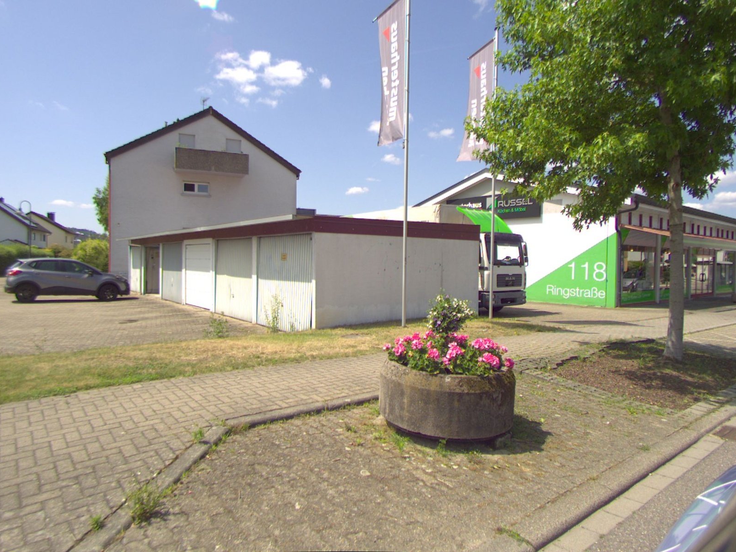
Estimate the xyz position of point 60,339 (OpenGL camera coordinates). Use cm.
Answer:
(-601, -120, -866)

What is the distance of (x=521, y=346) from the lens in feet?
25.5

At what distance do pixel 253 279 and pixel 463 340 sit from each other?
5721 millimetres

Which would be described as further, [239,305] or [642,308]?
[642,308]

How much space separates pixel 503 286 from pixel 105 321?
443 inches

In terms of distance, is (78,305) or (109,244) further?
(109,244)

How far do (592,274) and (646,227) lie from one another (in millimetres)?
2638

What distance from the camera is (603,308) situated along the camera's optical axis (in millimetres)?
17629

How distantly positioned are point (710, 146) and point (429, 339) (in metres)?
5.10

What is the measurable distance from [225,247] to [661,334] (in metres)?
10.9

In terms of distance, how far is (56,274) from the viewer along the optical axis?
52.7ft

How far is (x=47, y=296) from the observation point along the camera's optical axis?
18663mm

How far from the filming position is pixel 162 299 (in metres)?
17.4

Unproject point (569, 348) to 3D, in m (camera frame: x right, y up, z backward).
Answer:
(3.29, -1.15, -7.68)

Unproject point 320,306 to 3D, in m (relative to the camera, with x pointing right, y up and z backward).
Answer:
(-1.00, -0.61, -9.42)

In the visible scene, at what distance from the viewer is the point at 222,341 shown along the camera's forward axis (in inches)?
289

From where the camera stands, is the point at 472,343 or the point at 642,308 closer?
the point at 472,343

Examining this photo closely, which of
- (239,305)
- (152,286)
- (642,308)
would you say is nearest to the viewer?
(239,305)

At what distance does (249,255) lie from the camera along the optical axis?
464 inches

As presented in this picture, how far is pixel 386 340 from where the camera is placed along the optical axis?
26.0 feet

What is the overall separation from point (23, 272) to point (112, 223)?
34.9 ft

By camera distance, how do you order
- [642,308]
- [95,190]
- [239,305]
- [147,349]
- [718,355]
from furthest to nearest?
[95,190]
[642,308]
[239,305]
[718,355]
[147,349]

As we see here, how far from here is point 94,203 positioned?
5257 centimetres
